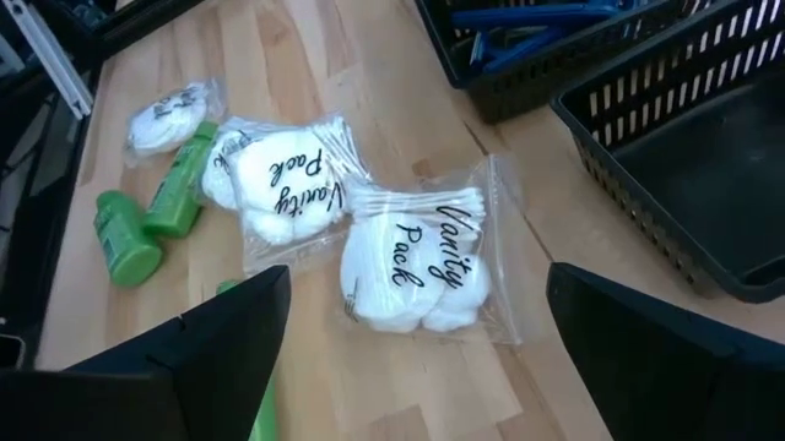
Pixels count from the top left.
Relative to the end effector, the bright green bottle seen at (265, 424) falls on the left.
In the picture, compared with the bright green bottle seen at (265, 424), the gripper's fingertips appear higher.
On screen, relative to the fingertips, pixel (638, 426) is lower.
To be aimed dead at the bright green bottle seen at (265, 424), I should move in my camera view down.
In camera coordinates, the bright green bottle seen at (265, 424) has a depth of 0.193 meters.
